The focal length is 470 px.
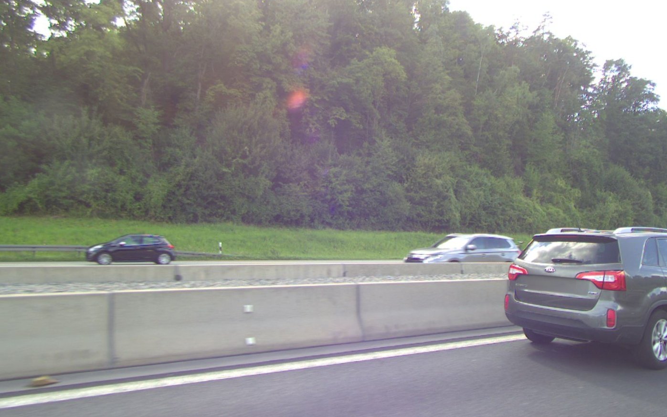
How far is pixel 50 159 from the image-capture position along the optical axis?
37420mm

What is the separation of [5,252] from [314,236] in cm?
2155

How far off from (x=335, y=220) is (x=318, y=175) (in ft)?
16.2

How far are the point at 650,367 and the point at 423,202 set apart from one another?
50464 mm

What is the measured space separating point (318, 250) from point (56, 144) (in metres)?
22.6

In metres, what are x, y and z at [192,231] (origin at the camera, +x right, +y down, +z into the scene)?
(-10.42, 1.68, 34.97)

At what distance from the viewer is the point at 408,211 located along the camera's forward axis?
54253 mm

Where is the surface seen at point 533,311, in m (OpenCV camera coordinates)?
(2.02, 1.00, 4.66)

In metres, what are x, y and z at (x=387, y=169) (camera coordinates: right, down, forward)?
(6.39, -4.31, 55.15)

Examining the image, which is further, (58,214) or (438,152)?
(438,152)

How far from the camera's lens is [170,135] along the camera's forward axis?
44544mm

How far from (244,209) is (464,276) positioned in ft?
136

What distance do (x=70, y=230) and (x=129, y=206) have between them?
941 centimetres

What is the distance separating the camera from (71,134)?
38772mm

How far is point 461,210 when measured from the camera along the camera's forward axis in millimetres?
58790

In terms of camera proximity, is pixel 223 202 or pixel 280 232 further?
pixel 223 202

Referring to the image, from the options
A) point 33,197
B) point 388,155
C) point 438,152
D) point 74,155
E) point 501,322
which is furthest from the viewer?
point 438,152

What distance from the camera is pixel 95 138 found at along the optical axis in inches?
1584

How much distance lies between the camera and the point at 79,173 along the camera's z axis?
3898cm

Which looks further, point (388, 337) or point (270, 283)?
point (270, 283)

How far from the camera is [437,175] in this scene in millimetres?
56953

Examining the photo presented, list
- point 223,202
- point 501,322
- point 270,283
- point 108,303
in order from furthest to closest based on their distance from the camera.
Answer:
point 223,202 > point 270,283 > point 108,303 > point 501,322

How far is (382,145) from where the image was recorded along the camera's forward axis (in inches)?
2185
